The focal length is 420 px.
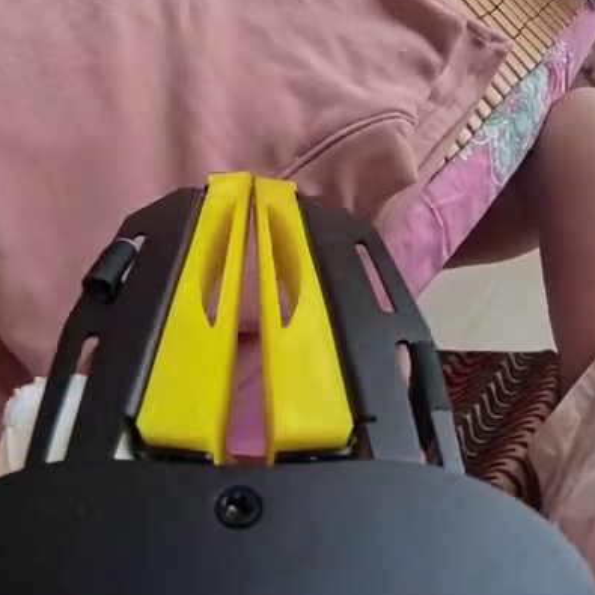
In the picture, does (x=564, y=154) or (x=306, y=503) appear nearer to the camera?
(x=306, y=503)

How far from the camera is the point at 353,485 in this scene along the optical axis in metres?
0.059

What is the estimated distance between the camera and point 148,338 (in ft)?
0.252

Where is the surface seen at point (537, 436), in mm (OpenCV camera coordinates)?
(184, 117, 305)

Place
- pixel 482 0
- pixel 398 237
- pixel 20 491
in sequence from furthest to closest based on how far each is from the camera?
pixel 482 0 > pixel 398 237 > pixel 20 491

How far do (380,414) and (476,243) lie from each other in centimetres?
55.0

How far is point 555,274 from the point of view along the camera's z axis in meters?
0.379

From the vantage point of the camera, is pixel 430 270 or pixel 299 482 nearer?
pixel 299 482

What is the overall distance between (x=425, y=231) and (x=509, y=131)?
0.558 ft

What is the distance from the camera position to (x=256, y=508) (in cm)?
5.7

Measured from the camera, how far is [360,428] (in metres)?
0.072

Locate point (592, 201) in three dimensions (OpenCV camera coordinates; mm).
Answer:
(282, -72, 345)

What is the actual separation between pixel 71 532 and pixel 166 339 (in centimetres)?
3.8

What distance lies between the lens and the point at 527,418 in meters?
0.329

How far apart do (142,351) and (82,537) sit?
0.035 m

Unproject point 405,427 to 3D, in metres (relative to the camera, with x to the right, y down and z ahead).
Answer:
(0.018, 0.022, 0.071)

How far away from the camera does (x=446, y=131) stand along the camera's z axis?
29.3 centimetres

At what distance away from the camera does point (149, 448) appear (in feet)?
0.221

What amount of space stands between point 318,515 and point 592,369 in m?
0.324

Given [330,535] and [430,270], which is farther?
[430,270]

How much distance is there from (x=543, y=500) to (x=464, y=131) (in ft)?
0.993

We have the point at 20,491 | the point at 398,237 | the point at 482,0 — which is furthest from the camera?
the point at 482,0

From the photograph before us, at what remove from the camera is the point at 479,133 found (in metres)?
0.328
